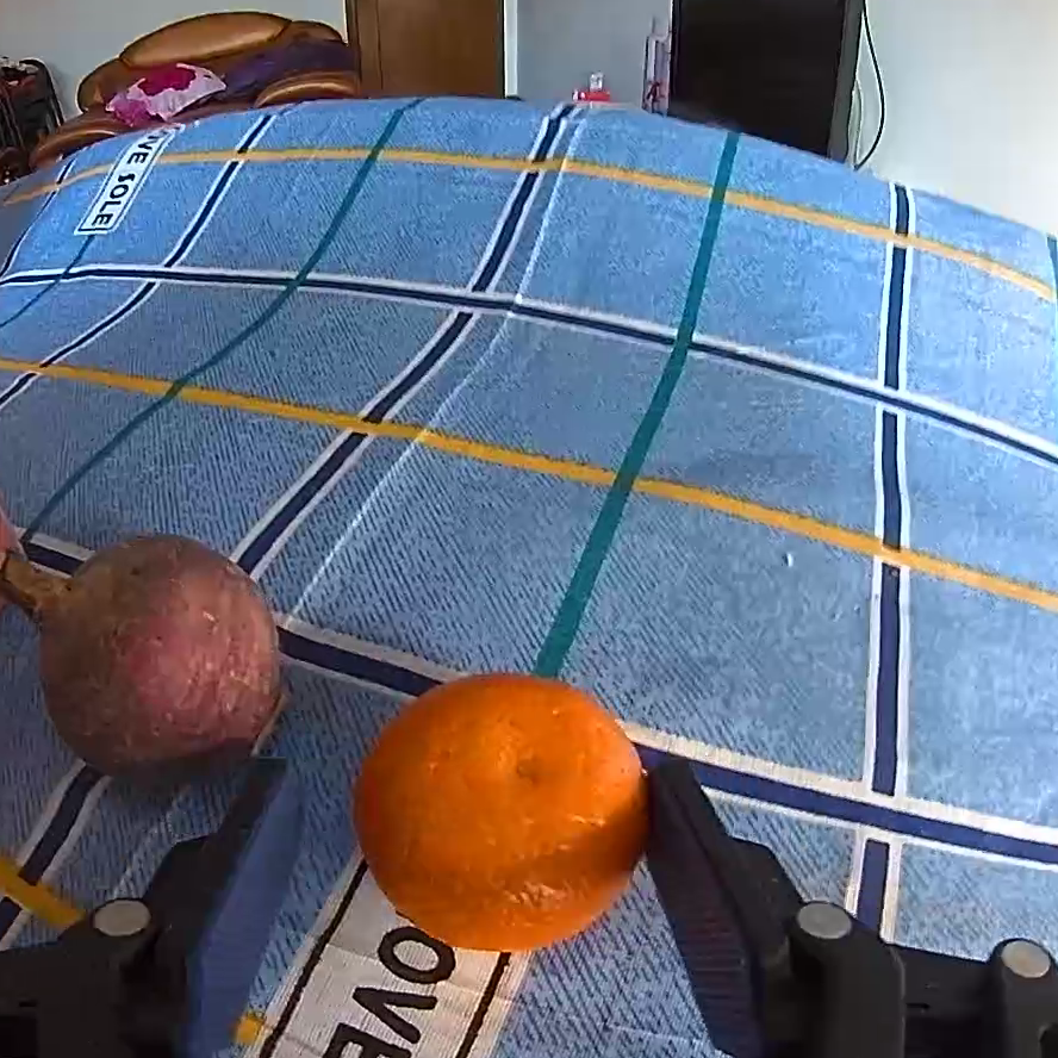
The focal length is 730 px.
Prompt: camera to the orange at column 501, row 810 distance pls
Response: Roughly 10.1 centimeters

Prompt: Ranking the purple-brown fruit and the dark television by distance from the camera, which comes out farther?
Response: The dark television

Prompt: Is the orange at column 501, row 810's width bigger than 9 centimeters? True or false?
Response: False

Prompt: For the log: distance between the dark television at column 758, row 47 and the orange at column 501, row 810?
Response: Roughly 177.4 centimeters

